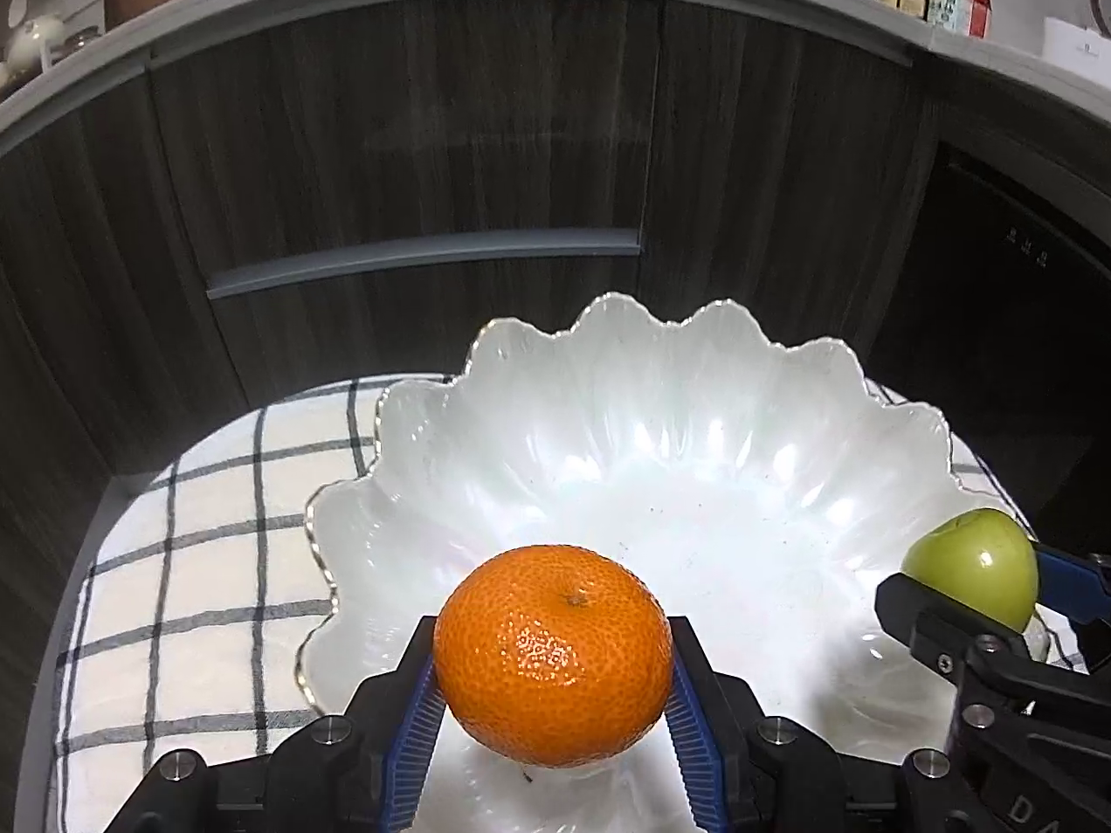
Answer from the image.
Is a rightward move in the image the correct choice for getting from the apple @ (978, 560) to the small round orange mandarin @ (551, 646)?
no
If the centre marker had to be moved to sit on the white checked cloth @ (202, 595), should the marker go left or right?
left
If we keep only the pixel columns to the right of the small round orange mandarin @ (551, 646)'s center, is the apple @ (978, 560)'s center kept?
yes
